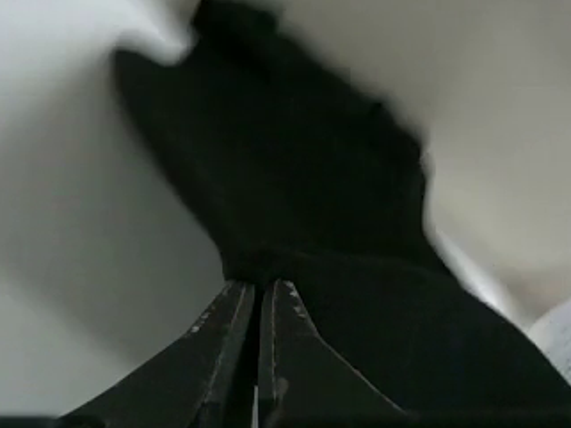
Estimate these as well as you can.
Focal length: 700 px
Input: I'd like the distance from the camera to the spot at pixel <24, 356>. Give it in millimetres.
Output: 395
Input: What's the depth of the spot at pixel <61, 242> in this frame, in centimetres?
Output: 43.9
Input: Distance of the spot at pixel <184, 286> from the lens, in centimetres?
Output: 49.9
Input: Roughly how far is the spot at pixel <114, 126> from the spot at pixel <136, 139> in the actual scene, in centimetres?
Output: 1.9
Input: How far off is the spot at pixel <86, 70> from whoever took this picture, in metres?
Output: 0.504
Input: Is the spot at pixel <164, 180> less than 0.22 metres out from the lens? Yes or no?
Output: No
